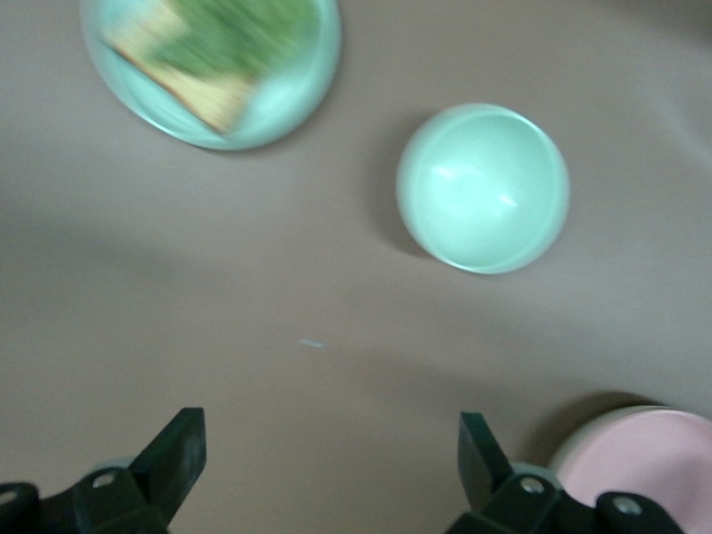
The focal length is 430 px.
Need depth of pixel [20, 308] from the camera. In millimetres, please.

Around 395 millimetres

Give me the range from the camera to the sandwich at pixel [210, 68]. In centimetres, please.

Around 35.6 centimetres

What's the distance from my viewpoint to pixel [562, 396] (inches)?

Around 16.8 inches

